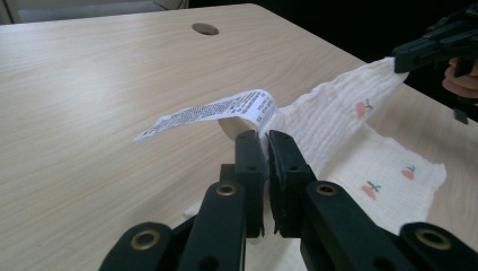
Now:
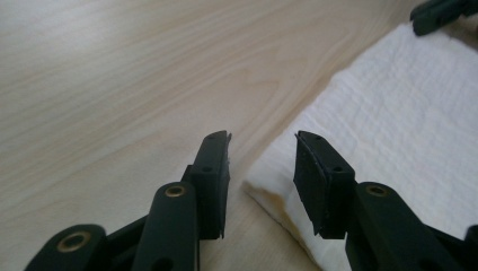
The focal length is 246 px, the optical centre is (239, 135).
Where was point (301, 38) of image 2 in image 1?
hidden
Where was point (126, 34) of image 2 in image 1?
[154, 151]
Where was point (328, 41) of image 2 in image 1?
hidden
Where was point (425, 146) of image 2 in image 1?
hidden
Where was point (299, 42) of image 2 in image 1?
hidden
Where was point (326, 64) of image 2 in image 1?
hidden
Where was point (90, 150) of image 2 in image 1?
hidden
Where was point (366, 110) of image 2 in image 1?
hidden
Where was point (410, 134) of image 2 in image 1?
hidden
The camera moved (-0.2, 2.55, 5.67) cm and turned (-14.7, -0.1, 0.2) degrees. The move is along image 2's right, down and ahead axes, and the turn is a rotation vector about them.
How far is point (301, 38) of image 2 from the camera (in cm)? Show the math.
Same point in image 1: hidden, so can't triangulate
Depth ~ 20.7 cm
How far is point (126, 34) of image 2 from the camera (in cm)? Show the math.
Same point in image 1: (154, 151)
Lens distortion: small
Without the rotation = (154, 151) rotated by (14.7, 0.1, -0.2) degrees = (153, 88)
Shift in y = 88 - 34 = 54 px
Pixels from centre = 88 - 135 = -47 px
Depth = (focal length * move down - pixels from centre * move ahead) / shift = (246 * 2.55 - (-47) * 5.67) / 54 = (627.3 - (-266.49)) / 54 = 893.79 / 54 = 16.6 cm
